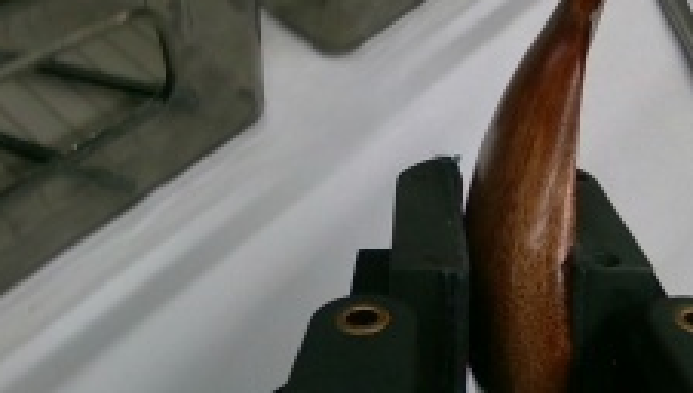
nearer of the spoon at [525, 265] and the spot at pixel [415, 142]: the spoon at [525, 265]
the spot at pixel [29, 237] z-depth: 17.9 centimeters
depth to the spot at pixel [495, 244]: 8.2 centimeters
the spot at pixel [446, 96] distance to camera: 23.3 centimeters
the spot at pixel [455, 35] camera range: 25.1 centimeters
